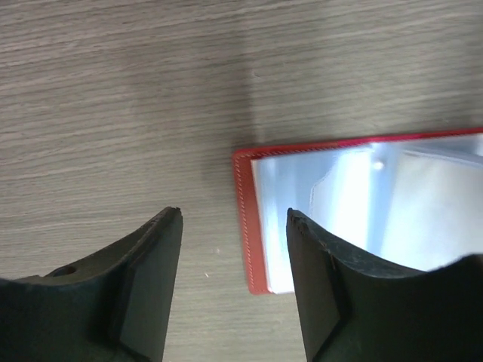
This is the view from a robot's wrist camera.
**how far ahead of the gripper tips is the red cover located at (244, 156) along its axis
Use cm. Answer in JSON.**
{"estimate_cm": 3.7}

